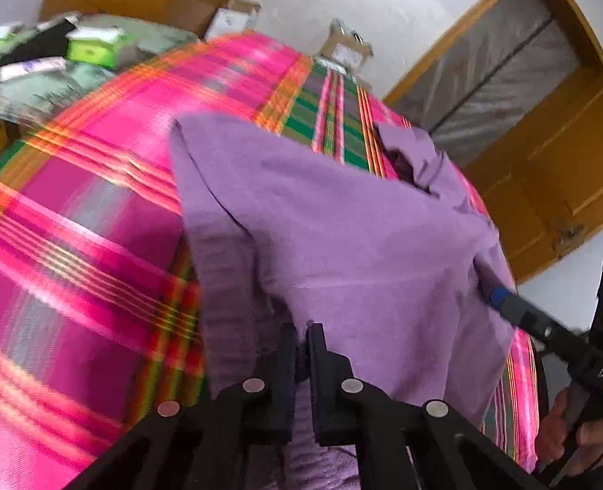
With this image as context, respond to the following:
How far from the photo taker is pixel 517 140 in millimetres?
1239

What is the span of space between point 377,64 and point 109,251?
1.424 meters

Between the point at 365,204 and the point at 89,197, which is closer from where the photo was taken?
the point at 89,197

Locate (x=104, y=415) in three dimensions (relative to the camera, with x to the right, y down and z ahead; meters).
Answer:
(-0.084, 0.071, 0.077)

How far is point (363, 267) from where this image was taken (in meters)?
0.185

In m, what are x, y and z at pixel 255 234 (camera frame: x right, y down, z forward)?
(-0.027, -0.006, 0.157)

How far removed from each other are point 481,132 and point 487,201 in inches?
21.35

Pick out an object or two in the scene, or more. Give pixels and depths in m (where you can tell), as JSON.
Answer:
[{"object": "low side table", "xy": [60, 87]}, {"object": "wooden door", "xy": [574, 147]}, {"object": "purple sweater", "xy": [342, 232], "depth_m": 0.196}]

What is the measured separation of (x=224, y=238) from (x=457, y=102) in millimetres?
1824

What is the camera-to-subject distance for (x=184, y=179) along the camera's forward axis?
0.164 m

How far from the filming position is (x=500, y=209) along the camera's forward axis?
1201mm

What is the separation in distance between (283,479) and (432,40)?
1.541m

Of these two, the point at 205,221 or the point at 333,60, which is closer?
the point at 205,221

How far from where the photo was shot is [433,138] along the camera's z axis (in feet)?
5.199

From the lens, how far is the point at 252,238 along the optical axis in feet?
0.511

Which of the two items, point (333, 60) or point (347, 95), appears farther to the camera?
point (333, 60)

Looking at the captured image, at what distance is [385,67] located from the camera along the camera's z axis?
111.2 cm

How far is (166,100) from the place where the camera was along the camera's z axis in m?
0.201
